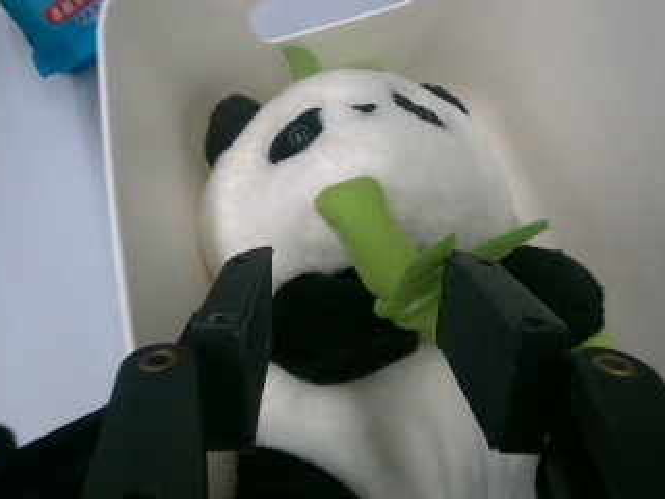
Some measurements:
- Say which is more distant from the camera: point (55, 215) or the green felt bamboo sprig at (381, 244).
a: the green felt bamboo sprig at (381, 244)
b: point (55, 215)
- b: point (55, 215)
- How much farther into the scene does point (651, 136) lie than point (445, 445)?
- 3.0cm.
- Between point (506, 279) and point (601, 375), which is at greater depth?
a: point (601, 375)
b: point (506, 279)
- b: point (506, 279)
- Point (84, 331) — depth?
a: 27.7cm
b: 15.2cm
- a: 27.7cm
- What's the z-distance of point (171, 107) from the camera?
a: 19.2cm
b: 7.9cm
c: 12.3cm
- a: 19.2cm
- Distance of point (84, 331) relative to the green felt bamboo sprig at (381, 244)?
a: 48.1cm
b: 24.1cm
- b: 24.1cm
